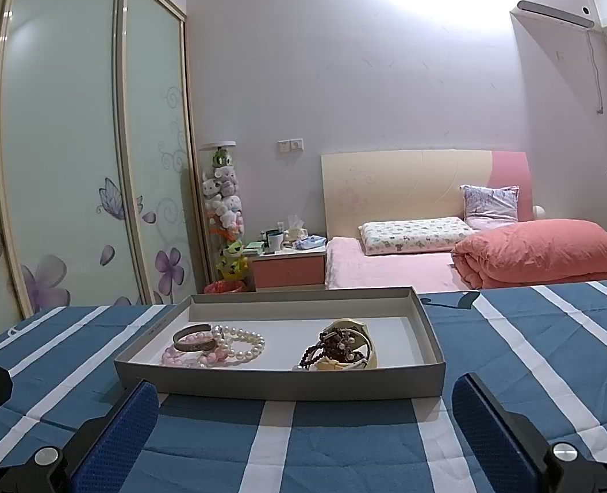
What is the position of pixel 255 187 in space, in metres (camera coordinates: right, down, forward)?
(-0.324, -0.402, 2.382)

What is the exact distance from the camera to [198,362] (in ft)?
1.188

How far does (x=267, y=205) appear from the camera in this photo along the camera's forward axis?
2.398 m

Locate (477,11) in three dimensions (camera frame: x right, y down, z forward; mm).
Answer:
(1257, -1770, 1961)

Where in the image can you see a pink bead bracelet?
(186, 359)

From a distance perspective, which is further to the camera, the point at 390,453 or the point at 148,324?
the point at 148,324

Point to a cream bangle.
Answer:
(346,348)

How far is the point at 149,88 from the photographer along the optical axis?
1768 mm

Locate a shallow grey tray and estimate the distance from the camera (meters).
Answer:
(283,385), 0.291 meters

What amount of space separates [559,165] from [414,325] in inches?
100.91

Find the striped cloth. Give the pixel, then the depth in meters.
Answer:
[565,375], 0.261 meters

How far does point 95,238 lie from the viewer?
132.8 centimetres

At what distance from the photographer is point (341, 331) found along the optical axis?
0.346 meters

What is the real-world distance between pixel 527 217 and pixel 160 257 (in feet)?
7.775

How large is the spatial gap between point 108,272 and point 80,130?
0.637 metres

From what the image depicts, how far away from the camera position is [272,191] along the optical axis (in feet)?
7.791

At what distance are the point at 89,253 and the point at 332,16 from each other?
2.106 meters

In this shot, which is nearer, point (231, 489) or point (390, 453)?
point (231, 489)

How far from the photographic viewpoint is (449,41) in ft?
6.711

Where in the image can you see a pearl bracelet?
(242, 345)

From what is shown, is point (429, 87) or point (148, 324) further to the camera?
point (429, 87)

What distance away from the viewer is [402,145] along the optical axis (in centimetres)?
223.4
